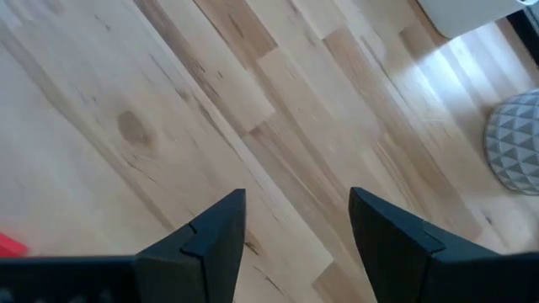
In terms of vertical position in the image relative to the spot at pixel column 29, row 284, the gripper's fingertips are further up.
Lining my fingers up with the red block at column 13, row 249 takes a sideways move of 18 cm left.
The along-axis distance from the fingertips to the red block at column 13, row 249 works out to 5 cm.
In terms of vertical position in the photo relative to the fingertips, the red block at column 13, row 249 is further down.
